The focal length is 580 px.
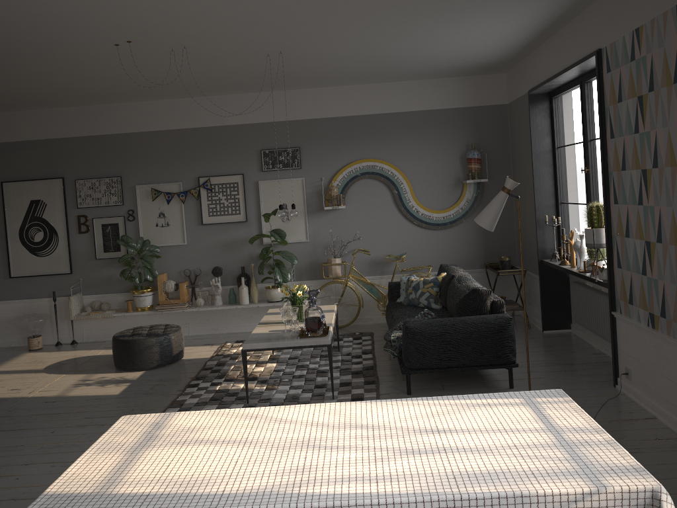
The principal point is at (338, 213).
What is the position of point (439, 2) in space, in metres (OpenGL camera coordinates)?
(0.73, 1.54, -4.26)

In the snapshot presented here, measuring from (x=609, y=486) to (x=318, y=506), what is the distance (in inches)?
32.4

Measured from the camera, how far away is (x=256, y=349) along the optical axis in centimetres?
470

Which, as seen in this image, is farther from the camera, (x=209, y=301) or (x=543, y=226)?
(x=209, y=301)

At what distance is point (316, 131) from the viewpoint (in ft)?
24.0

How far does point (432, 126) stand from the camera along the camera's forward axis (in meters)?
7.28

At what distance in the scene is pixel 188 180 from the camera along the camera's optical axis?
7.41 meters

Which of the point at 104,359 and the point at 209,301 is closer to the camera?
the point at 104,359

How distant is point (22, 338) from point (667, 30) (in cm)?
777

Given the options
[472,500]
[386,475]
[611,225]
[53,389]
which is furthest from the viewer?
[53,389]

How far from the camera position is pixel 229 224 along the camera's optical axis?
7409 millimetres

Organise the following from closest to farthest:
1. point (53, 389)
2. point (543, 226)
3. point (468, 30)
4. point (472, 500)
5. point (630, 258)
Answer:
point (472, 500)
point (630, 258)
point (468, 30)
point (53, 389)
point (543, 226)

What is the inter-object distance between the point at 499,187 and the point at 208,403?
14.4ft

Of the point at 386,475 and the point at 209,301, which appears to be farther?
the point at 209,301

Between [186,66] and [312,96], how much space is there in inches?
78.8

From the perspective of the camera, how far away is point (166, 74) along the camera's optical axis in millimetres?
5954

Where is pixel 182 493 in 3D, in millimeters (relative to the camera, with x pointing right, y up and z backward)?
(-478, -854, -1787)

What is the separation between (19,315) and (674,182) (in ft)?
24.6

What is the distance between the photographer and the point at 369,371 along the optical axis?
536cm

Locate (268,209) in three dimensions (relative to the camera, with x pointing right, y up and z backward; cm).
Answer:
(-89, 6, -736)

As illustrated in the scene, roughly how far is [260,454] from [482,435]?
776 mm

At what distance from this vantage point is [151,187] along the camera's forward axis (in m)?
7.40

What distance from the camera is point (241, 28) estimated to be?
4.54 meters
